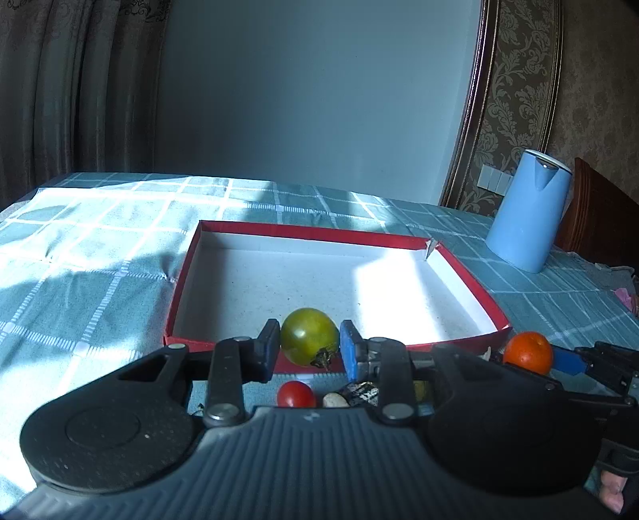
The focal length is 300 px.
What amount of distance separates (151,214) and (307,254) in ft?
0.776

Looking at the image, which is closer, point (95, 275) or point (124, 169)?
point (95, 275)

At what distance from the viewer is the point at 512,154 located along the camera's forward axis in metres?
0.967

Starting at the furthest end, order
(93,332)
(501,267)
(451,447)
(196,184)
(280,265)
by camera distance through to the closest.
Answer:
(196,184) → (501,267) → (280,265) → (93,332) → (451,447)

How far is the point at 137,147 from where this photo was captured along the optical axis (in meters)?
1.030

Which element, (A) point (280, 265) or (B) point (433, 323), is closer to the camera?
(B) point (433, 323)

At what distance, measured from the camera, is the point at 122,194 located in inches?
17.18

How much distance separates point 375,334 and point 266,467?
0.235 m

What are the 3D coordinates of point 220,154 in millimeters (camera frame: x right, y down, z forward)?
(-368, -401, 1139)

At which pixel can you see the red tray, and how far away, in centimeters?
[461, 271], 34.2 centimeters

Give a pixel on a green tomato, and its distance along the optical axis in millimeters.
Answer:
[308, 340], 133 millimeters

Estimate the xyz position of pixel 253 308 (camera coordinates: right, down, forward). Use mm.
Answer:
(-52, 51, 266)

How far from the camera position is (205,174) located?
116.4 centimetres

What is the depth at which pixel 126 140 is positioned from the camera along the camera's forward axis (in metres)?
0.931

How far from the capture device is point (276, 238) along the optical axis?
1.178ft

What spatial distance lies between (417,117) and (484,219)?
543mm

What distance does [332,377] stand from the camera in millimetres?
212

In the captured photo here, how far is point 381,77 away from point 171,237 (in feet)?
3.463

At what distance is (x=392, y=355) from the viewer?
0.089 meters
